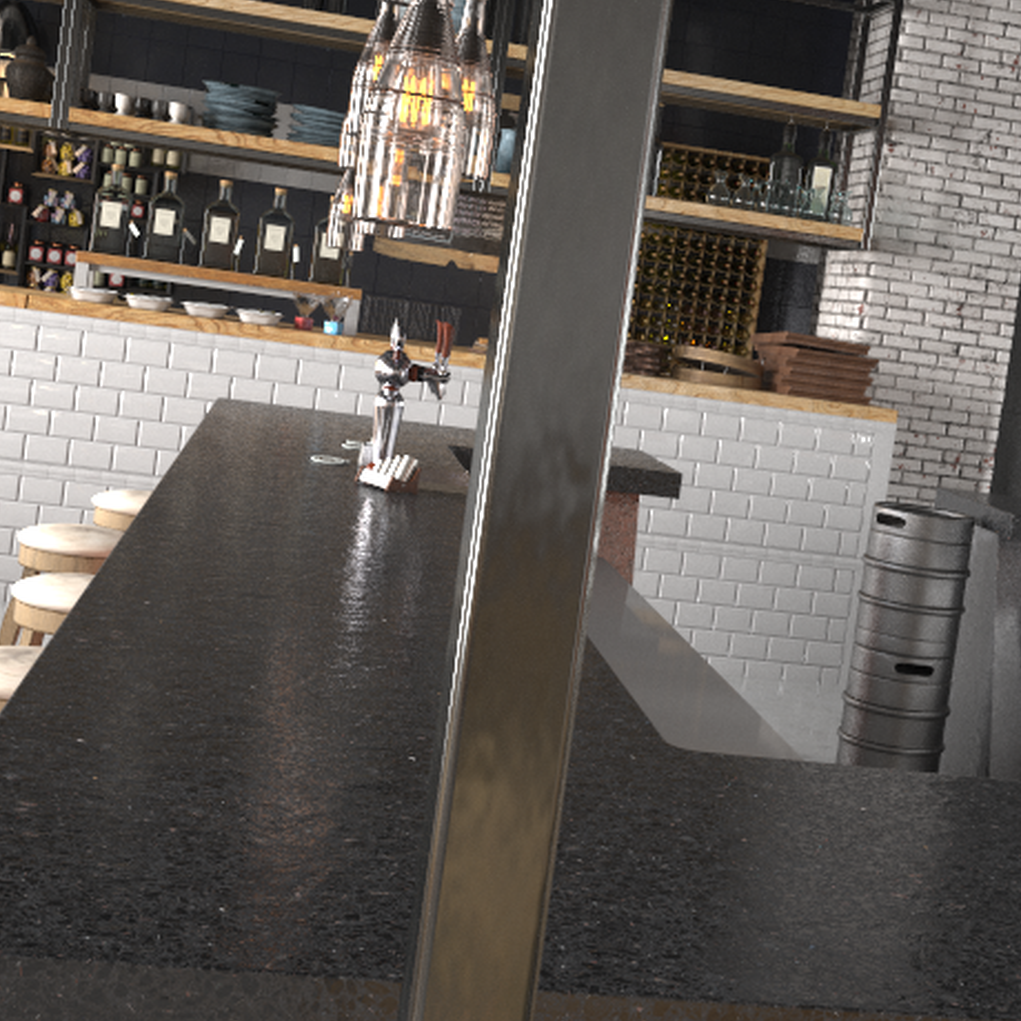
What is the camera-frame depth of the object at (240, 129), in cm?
921.0
